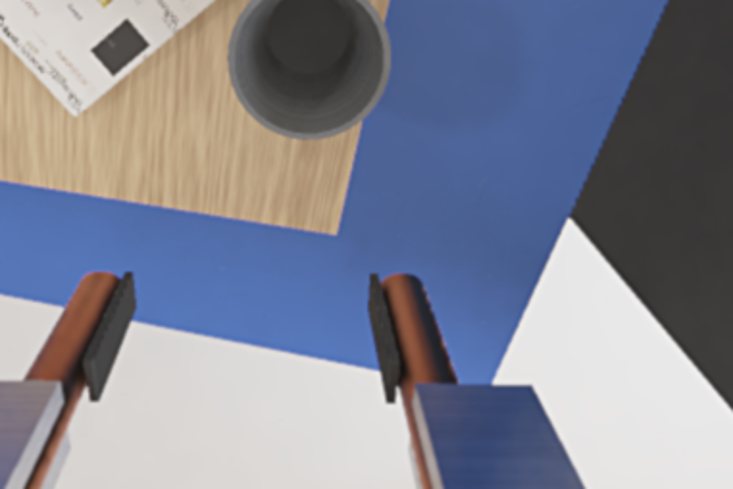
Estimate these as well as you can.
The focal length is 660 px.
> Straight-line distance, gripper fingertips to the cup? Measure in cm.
21.2 cm
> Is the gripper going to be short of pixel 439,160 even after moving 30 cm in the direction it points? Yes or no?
no
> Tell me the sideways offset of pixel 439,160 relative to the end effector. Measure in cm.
right by 9.7 cm
